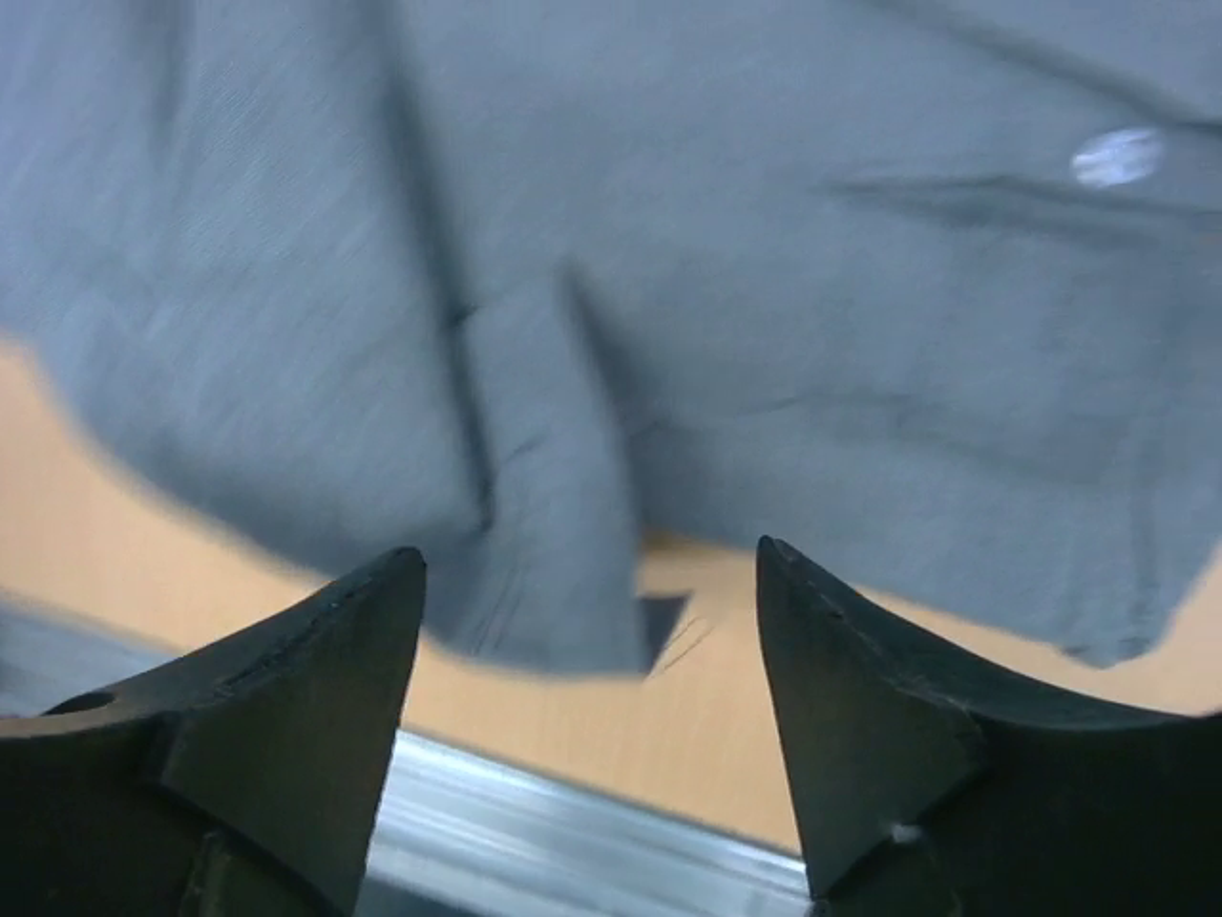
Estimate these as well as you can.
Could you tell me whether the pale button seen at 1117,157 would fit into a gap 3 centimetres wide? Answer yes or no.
yes
